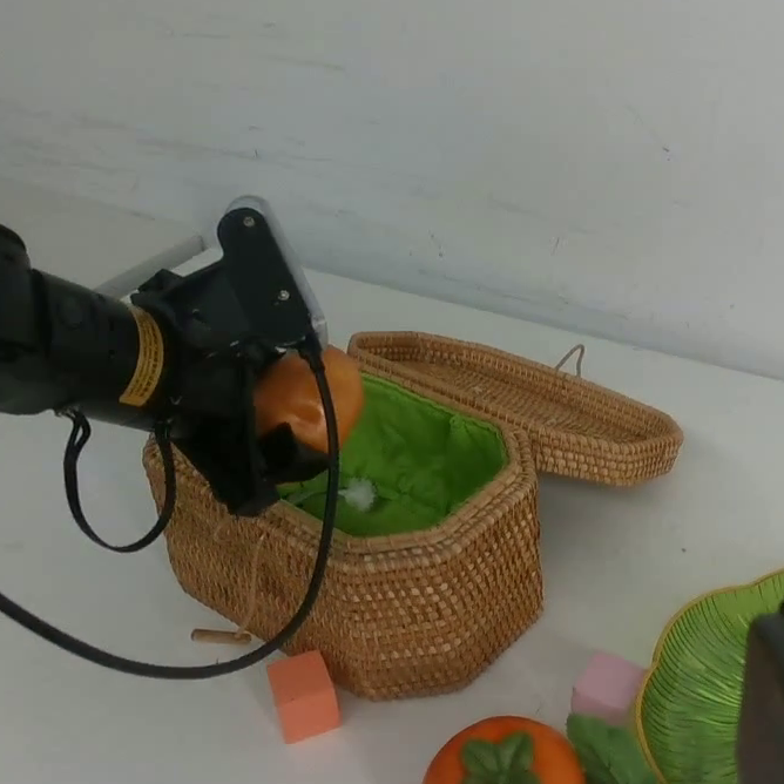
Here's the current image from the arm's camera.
Operator: Does the orange cube at pixel (302, 687) fit in 20 millimetres of space side to side? Answer yes or no.
Robot: no
Operator: Quick check: how far is the plate at pixel (694, 683) from the orange cube at pixel (302, 687)?
Robot: 233 millimetres
